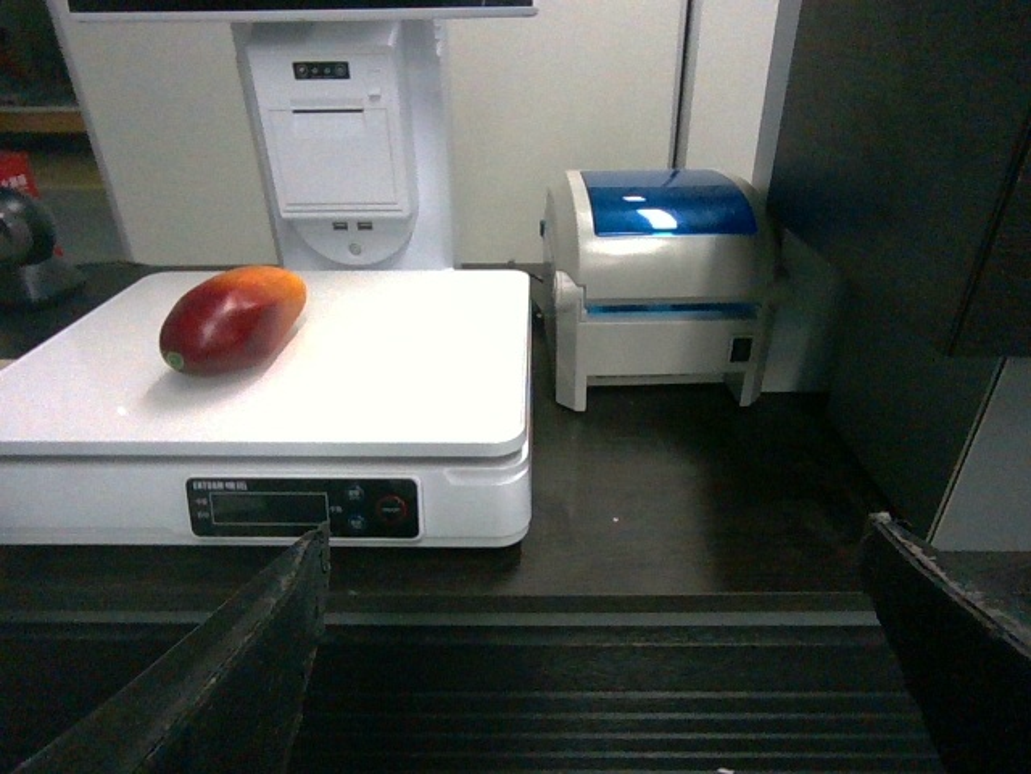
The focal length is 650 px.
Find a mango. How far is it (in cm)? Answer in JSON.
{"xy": [231, 316], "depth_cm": 39.2}
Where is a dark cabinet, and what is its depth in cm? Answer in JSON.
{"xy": [901, 210], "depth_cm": 30.4}
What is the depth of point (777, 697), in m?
0.408
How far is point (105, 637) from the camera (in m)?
0.382
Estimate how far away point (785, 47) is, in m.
0.457
